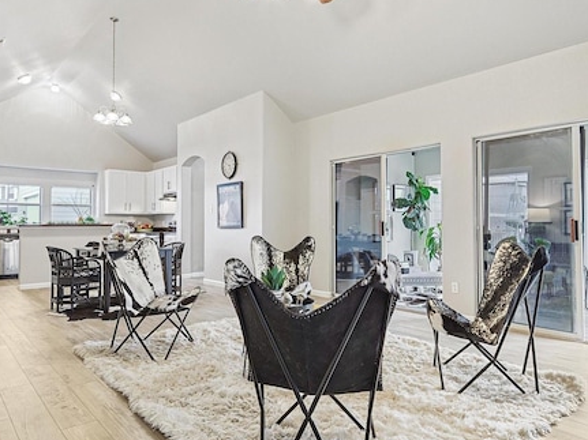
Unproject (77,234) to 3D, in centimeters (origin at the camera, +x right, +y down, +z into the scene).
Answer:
(-369, 26, 706)

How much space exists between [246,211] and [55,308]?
2842 mm

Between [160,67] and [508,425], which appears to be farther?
[160,67]

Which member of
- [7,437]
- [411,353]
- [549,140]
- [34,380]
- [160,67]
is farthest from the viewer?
[160,67]

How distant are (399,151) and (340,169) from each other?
3.37 feet

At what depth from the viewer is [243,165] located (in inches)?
254

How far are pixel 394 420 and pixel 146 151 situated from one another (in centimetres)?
922

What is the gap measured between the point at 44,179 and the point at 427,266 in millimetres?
8192

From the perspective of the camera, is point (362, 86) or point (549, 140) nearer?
point (549, 140)

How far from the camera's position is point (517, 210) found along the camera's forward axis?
4.31m

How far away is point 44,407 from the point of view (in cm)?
238

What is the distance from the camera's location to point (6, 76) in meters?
6.42

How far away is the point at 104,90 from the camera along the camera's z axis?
7935mm

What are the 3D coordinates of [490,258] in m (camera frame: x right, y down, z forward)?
(2.09, 0.41, 4.46)

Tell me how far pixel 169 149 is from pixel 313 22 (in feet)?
18.1

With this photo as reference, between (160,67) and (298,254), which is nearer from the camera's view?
(298,254)

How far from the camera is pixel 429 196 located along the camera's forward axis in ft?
20.5

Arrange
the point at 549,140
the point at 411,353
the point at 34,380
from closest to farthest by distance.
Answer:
the point at 34,380
the point at 411,353
the point at 549,140

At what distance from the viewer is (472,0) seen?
12.2ft

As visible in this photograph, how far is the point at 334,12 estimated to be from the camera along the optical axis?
174 inches

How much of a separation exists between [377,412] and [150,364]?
1.70 metres

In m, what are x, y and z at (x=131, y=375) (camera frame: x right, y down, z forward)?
(-1.10, 1.06, 2.80)

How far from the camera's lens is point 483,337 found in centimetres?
258
